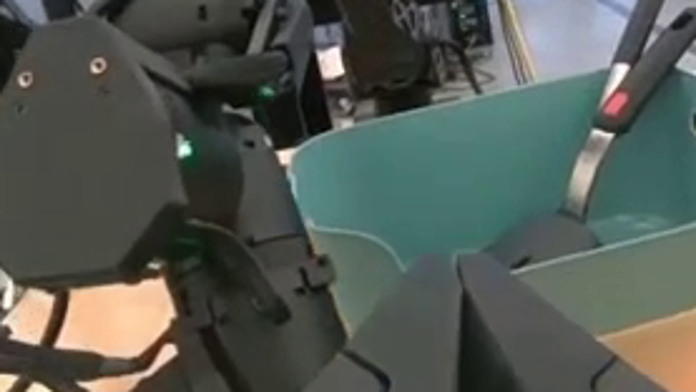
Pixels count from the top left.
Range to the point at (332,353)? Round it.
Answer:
12 inches
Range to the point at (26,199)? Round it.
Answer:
10 inches
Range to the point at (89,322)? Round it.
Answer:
26 inches
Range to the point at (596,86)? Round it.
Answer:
23 inches
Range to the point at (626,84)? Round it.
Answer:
22 inches
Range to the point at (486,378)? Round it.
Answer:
3 inches
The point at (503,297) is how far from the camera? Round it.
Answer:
4 inches
